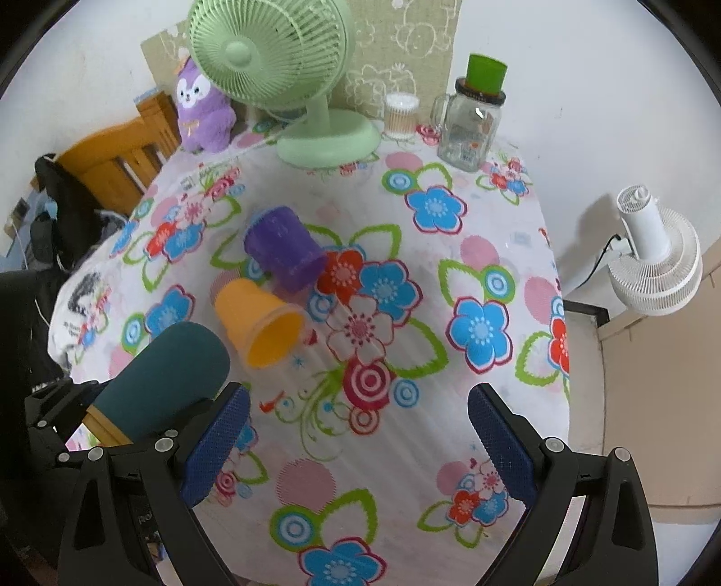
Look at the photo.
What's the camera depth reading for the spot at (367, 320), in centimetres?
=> approximately 28.7cm
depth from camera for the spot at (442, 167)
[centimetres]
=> approximately 38.1cm
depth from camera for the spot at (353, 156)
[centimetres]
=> approximately 38.1cm
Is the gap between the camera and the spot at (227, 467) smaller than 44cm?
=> yes
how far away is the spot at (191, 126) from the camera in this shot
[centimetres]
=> approximately 36.1cm
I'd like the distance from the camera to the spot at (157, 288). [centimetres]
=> approximately 31.1cm
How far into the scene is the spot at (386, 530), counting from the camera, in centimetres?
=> approximately 20.4cm
